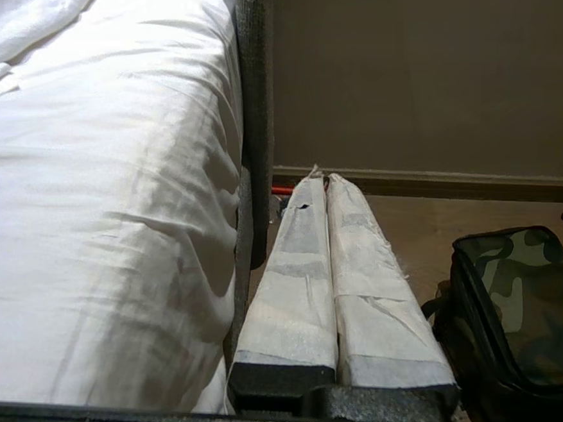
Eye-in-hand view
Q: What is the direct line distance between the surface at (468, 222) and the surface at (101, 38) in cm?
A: 92.1cm
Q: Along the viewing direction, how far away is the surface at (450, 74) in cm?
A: 86.4cm
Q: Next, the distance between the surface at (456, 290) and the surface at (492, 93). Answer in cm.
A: 44.3cm
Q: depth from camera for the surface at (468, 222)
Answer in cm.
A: 103.5cm
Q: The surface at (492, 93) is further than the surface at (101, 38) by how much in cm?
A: 47.4cm
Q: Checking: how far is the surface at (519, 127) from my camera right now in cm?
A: 94.8cm
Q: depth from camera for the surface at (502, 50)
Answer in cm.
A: 82.2cm
